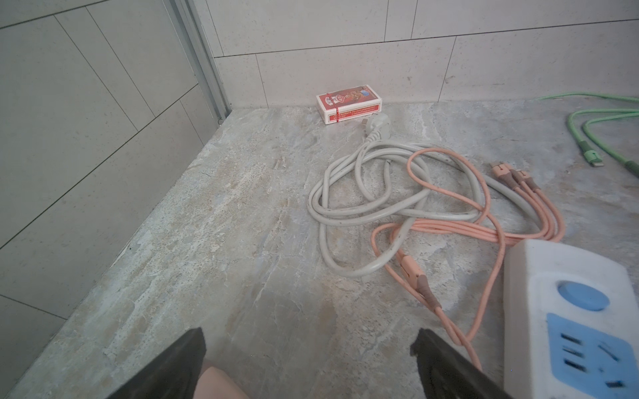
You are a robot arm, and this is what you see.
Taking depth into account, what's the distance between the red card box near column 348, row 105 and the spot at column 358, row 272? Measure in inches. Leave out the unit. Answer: 10.2
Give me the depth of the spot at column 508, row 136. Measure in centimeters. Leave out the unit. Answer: 27.4
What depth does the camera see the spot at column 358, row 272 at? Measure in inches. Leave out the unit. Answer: 6.2
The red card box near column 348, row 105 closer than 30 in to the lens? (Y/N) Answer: Y.
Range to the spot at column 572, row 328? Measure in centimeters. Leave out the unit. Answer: 12.2
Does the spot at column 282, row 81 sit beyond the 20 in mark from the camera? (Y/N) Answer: N.
